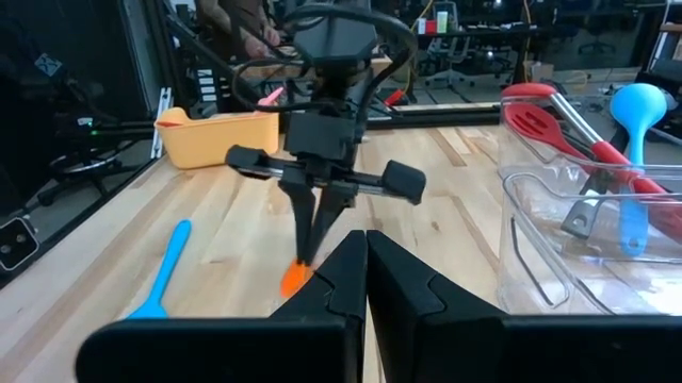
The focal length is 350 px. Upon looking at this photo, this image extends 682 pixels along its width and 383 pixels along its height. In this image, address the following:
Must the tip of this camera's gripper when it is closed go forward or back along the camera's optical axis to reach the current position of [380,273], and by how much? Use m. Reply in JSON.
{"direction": "back", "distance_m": 0.024}

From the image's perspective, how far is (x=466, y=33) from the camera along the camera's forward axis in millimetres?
3531

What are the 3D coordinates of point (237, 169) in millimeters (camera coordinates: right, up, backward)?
(-98, 22, -333)

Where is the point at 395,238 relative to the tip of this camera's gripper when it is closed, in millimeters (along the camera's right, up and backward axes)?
(53, -34, -279)

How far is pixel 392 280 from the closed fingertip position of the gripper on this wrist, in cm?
3.4

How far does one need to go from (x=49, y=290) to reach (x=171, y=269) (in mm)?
114

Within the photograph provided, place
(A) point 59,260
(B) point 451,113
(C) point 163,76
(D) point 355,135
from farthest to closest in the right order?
(B) point 451,113, (C) point 163,76, (A) point 59,260, (D) point 355,135

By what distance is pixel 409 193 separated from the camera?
306mm

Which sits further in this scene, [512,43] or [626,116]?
[512,43]

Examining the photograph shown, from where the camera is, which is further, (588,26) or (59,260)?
(588,26)

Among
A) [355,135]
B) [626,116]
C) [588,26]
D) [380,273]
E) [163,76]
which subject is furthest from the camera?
[588,26]

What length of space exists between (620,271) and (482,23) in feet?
13.13

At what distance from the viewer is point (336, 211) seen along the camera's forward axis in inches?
12.67

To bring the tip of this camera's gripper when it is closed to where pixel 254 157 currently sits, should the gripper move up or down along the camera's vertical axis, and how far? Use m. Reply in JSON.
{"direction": "up", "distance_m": 0.051}

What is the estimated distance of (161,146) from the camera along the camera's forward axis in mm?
662

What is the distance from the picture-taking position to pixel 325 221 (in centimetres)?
32.5

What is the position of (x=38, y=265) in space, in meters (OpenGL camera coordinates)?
(-0.326, -0.080, -0.371)

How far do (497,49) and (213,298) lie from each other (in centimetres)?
426.5

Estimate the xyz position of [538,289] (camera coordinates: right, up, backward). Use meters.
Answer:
(0.176, -0.086, -0.303)

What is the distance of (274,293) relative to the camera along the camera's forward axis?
319 mm

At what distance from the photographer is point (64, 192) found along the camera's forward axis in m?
2.51

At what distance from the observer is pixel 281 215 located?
0.44 meters

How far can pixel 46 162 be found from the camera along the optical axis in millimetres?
2428

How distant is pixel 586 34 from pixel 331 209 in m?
4.72

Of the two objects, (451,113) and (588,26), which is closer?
(451,113)

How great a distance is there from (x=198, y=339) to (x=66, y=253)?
18.32 inches

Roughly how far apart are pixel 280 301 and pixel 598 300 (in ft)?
0.88
